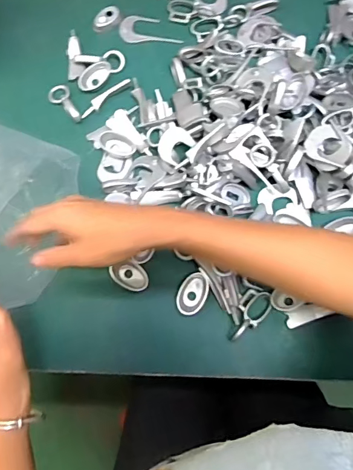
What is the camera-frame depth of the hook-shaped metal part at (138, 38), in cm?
55.7
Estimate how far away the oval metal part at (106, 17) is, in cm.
55.6
